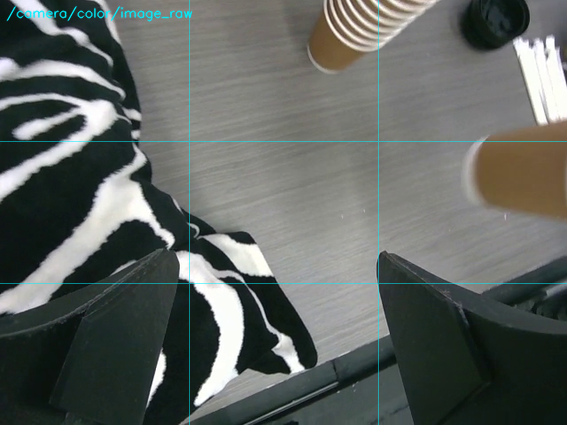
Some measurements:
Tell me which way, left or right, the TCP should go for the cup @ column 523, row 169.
Right.

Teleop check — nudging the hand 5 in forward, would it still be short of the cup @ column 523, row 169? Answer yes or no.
No.

